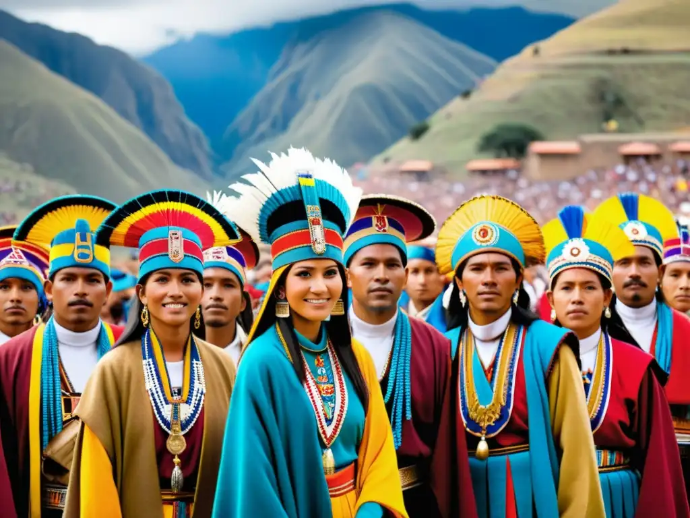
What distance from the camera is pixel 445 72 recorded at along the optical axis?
2191 inches

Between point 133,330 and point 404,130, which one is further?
point 404,130

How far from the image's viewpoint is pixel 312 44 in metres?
52.8

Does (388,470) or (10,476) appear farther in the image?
(10,476)

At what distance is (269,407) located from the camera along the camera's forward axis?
361 centimetres

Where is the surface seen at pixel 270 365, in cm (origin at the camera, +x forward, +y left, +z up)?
(366, 29, -42)

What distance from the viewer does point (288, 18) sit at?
52.4 metres

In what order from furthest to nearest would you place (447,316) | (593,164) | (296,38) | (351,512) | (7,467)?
(296,38) > (593,164) > (447,316) > (7,467) > (351,512)

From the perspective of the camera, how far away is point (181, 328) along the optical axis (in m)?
4.33

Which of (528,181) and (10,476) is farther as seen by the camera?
(528,181)

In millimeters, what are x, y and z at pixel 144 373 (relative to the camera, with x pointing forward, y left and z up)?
(4172, 888, -506)

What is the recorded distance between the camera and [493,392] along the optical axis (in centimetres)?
466

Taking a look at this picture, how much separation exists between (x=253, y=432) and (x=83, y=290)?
182cm

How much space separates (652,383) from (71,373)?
307 cm

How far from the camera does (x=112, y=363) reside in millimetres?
4125

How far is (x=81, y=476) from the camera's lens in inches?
153

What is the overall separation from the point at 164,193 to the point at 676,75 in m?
52.7

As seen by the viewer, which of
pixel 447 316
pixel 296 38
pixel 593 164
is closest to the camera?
pixel 447 316

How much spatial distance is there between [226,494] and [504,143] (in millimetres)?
43386

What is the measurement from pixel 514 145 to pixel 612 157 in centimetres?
471

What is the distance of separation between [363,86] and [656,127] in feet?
50.4

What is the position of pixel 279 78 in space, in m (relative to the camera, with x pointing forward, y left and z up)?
(51.19, 3.57, 9.80)

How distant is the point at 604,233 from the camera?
5.31 m
